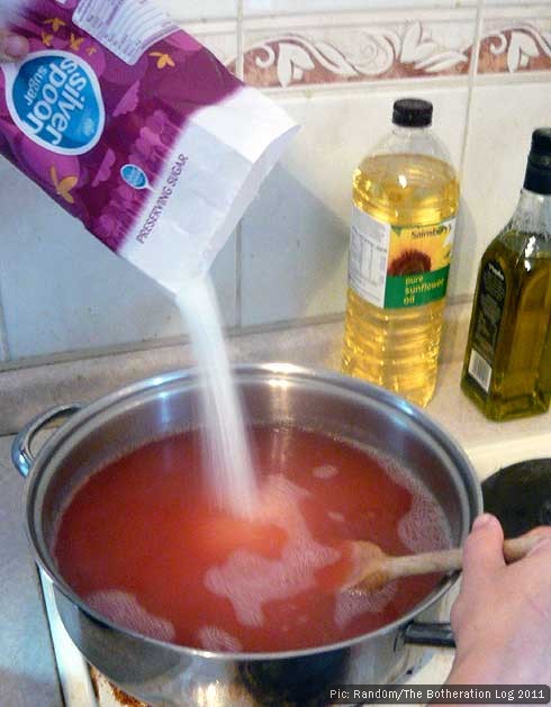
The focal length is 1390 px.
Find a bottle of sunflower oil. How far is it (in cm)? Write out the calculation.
Position in the image: (400, 256)
Edge pixels: (391, 389), (412, 99)
Span in the image = sqrt((412 - 391)**2 + (389 - 99)**2) = 291 px
True span ~ 22.8 cm
Distance from the camera = focal length * true span / span in the image = 1390 * 22.8 / 291 = 108.9 cm
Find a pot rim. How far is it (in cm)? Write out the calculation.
Position in the image: (242, 373)
Edge pixels: (26, 511), (478, 481)
Span in the image = sqrt((478 - 26)**2 + (511 - 481)**2) = 453 px
True span ~ 32.6 cm
Distance from the camera = focal length * true span / span in the image = 1390 * 32.6 / 453 = 100.0 cm
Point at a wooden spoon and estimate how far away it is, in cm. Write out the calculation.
Position in the image: (418, 563)
Edge pixels: (353, 570), (542, 538)
Span in the image = sqrt((542 - 353)**2 + (570 - 538)**2) = 192 px
True span ~ 12.4 cm
Distance from the camera = focal length * true span / span in the image = 1390 * 12.4 / 192 = 89.8 cm
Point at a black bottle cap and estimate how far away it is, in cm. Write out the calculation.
Position in the image: (413, 112)
Edge pixels: (393, 111), (432, 114)
Span in the image = sqrt((432 - 393)**2 + (114 - 111)**2) = 39 px
True span ~ 2.9 cm
Distance from the camera = focal length * true span / span in the image = 1390 * 2.9 / 39 = 103.4 cm
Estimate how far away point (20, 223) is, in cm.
104.6
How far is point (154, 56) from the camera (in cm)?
88.4
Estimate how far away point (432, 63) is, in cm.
108.1
